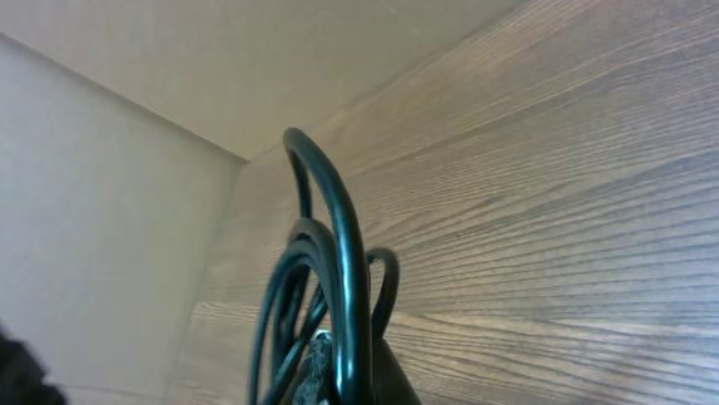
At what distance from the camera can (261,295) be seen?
2.422 ft

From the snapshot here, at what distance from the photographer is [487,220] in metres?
0.408

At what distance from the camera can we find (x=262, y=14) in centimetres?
59.2

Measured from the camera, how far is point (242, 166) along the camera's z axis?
1.135 metres

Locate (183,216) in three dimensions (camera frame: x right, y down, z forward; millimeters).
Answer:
(-449, 36, 1041)

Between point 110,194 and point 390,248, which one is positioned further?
point 110,194

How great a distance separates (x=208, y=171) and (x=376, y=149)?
640 millimetres

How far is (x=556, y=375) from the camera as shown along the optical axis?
0.993 ft

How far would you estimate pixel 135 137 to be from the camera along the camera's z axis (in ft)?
3.269

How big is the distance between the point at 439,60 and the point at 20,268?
36.30 inches

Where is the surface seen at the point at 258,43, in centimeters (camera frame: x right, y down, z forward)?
(-16.1, -25.4, 65.1)

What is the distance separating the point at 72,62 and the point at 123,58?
0.153 metres

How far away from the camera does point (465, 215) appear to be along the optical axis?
0.435 metres

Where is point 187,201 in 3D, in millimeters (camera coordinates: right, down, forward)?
(-444, -3, 1052)

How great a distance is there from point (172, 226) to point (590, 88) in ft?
3.139

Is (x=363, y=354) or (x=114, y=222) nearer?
(x=363, y=354)

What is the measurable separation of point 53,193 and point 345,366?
3.459ft

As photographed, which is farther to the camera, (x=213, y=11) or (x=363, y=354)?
(x=213, y=11)

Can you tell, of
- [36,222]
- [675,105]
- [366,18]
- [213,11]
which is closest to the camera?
[675,105]

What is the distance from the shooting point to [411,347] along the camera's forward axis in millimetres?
422

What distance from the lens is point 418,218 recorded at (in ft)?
1.608

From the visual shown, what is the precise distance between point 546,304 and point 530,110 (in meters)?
0.200

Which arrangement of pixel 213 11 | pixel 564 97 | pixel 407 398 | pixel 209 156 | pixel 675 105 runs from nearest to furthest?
pixel 407 398, pixel 675 105, pixel 564 97, pixel 213 11, pixel 209 156
